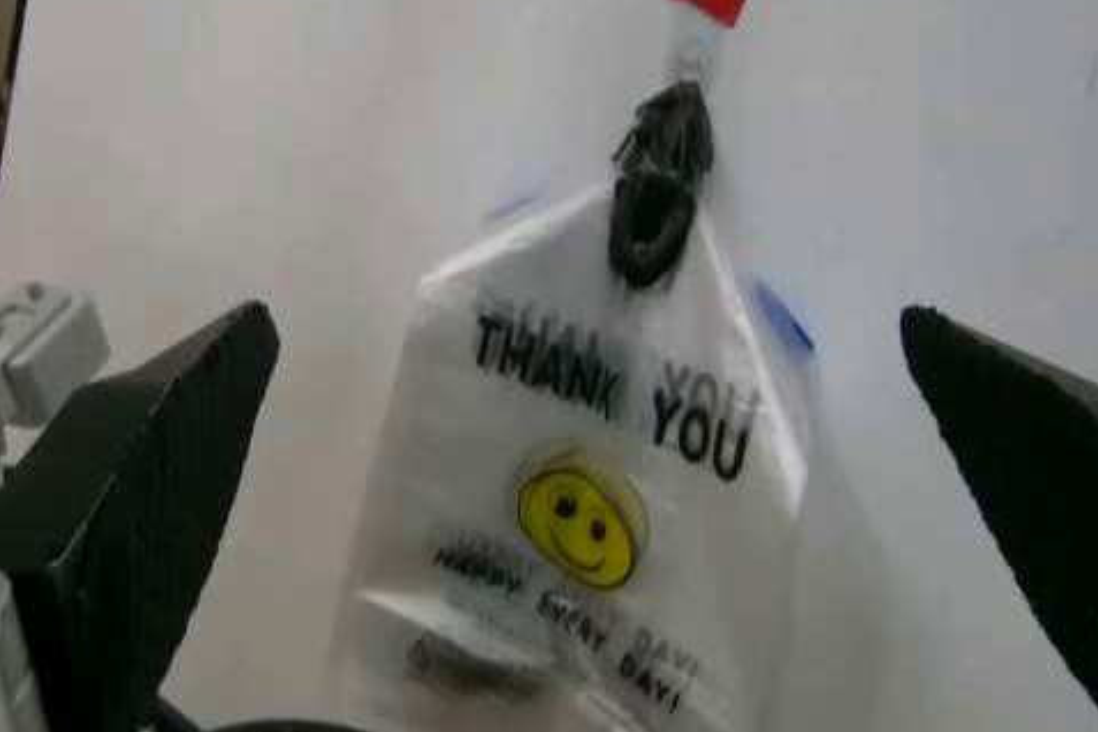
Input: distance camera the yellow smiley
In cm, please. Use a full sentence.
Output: The camera's distance to the yellow smiley comes out to 59.0 cm.
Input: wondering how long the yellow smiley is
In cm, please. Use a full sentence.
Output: The length of the yellow smiley is about 10.5 cm.
